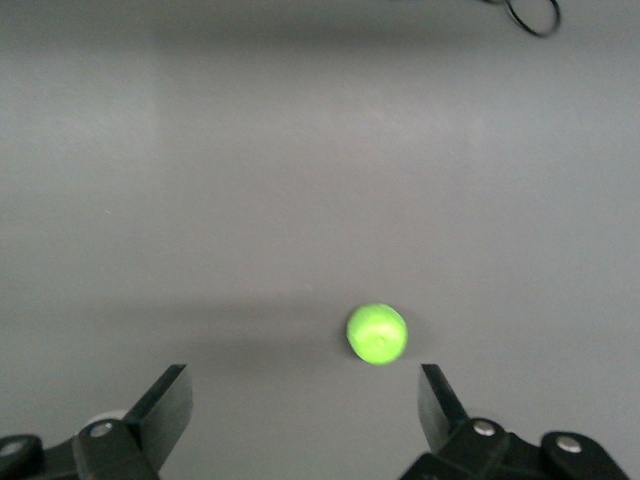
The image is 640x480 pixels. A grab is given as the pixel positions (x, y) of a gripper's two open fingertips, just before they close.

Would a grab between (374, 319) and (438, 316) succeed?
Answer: No

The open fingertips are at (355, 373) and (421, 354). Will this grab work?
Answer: No

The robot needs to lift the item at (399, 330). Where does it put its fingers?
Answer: [[343, 343], [409, 320]]

